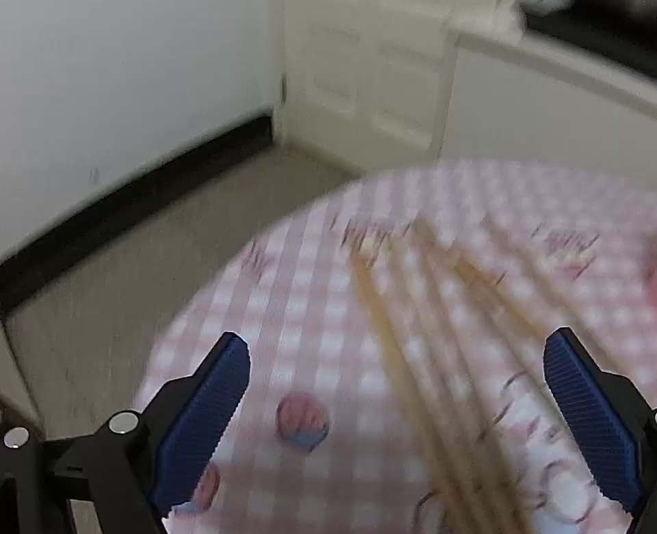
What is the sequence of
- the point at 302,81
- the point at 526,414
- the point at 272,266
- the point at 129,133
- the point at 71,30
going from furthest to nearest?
the point at 302,81 > the point at 129,133 > the point at 71,30 > the point at 272,266 > the point at 526,414

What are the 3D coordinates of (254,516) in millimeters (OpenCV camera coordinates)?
(-38, 115, 170)

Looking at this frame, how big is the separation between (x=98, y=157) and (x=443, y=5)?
118.1 centimetres

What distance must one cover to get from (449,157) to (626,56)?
31.7 cm

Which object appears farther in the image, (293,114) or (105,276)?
(293,114)

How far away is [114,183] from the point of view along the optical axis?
53.48 inches

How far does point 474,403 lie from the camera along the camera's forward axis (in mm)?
206

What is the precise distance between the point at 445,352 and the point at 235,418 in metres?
0.120

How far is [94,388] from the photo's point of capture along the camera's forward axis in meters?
0.962

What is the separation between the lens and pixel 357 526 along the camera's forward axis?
0.546 ft

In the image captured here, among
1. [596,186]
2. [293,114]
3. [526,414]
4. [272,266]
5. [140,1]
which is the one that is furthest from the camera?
[293,114]

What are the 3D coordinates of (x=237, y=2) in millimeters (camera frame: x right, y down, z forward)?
(-366, -934, 1298)

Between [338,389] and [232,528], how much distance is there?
9.3 centimetres

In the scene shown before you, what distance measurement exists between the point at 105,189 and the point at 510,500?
4.963ft

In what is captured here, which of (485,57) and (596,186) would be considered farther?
(485,57)

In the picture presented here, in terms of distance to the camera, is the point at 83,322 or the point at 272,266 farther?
the point at 83,322

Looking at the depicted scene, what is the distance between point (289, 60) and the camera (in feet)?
4.837

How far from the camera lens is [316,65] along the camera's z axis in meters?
1.394

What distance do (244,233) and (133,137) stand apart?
1.749 feet

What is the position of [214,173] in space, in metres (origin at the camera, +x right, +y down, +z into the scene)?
(-0.451, -0.352, 1.587)

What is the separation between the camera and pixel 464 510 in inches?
6.57

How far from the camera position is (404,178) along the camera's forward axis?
346 millimetres

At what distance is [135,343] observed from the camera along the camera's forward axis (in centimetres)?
106.1
